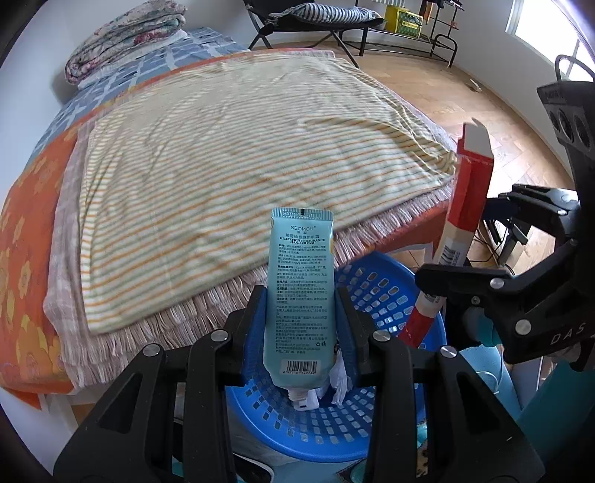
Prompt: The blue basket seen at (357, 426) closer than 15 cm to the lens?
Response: No.

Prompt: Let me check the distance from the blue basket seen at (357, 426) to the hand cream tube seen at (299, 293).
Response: 24.8 cm.

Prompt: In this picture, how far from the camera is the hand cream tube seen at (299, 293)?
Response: 11.6 cm.

